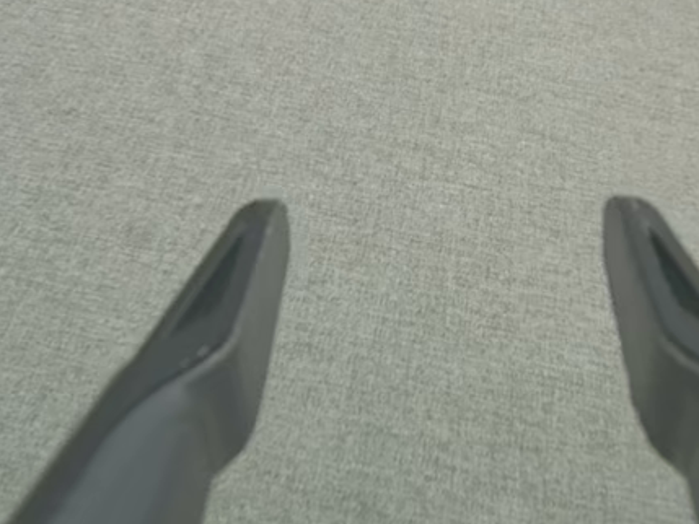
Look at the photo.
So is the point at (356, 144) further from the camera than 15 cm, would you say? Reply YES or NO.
YES
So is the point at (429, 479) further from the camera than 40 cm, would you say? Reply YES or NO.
NO
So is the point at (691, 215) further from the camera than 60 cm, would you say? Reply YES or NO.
NO
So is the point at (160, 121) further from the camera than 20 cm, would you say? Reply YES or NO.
YES
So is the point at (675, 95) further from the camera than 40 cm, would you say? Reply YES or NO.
NO
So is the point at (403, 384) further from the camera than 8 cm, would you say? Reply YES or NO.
YES
